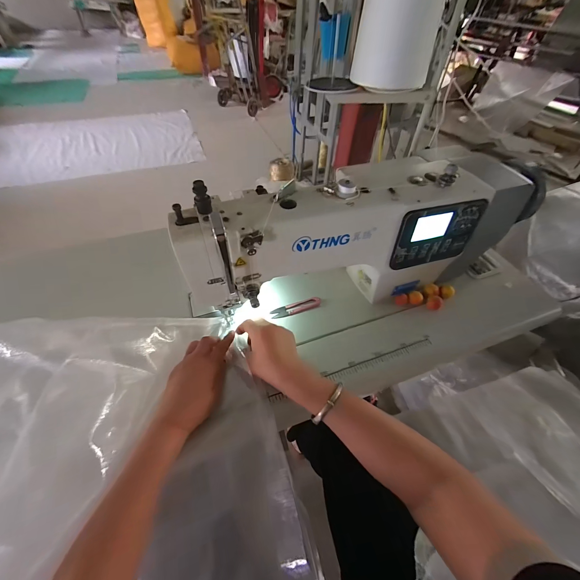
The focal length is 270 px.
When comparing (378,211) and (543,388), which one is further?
(543,388)

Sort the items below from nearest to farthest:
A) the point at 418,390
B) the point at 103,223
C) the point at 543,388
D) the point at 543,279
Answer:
the point at 543,388 < the point at 418,390 < the point at 543,279 < the point at 103,223

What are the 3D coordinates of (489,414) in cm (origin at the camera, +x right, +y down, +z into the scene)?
(52.6, 32.7, 70.9)

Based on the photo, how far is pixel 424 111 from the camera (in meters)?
0.64

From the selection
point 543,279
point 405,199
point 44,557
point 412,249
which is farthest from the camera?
point 543,279

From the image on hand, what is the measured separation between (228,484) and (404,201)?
45.1 centimetres

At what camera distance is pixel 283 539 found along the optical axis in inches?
12.98

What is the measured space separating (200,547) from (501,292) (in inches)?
26.67

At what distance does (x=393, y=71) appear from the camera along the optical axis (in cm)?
55.0

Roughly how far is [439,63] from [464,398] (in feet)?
2.67

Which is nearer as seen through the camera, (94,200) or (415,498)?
(415,498)

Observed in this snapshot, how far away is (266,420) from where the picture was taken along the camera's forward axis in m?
0.39

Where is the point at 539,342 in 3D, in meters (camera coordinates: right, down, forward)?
(0.832, 0.176, 0.900)

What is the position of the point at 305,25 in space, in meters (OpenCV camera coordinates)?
(0.077, -1.353, 1.380)

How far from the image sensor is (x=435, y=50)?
54.9cm

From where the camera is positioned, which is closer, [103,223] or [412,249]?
[412,249]

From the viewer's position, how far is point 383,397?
105.2cm

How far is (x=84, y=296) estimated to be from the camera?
128.6 centimetres

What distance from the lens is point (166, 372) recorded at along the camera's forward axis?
40.9cm

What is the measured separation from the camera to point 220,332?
0.48m

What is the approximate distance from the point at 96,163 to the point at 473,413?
2817 mm

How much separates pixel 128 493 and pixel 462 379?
35.89 inches

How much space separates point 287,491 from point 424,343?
1.049ft
